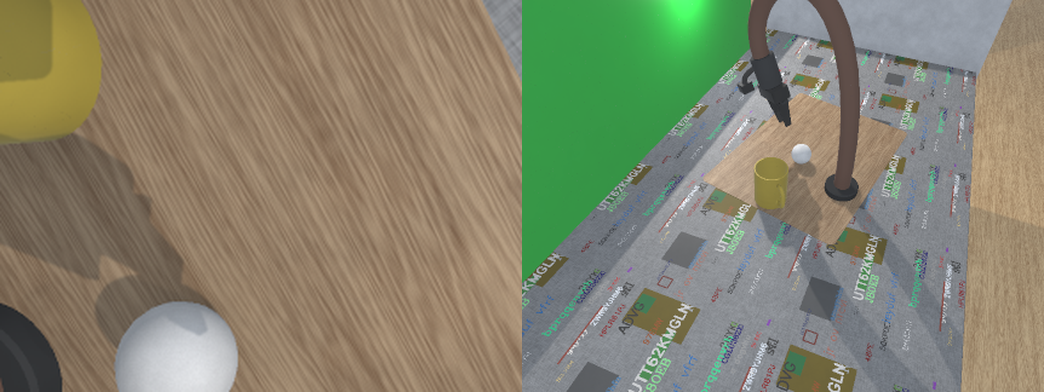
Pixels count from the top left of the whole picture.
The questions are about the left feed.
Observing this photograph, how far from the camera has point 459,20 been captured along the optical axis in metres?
0.173

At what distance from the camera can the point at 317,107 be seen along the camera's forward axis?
198 millimetres

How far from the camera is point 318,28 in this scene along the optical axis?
0.192 meters

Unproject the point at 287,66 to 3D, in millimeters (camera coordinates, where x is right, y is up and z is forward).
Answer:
(12, 57, 199)

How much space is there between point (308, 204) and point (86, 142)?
0.400 feet

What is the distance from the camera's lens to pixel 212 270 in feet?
0.757

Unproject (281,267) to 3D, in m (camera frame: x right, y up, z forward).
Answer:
(0.010, -0.035, 0.217)

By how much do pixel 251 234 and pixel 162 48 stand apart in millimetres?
97

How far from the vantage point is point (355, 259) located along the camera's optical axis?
20.3 cm

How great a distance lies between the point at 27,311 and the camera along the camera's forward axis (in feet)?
0.917

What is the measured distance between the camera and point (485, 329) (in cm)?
18.8

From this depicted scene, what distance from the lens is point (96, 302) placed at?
0.854 feet

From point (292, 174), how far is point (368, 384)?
0.111 meters
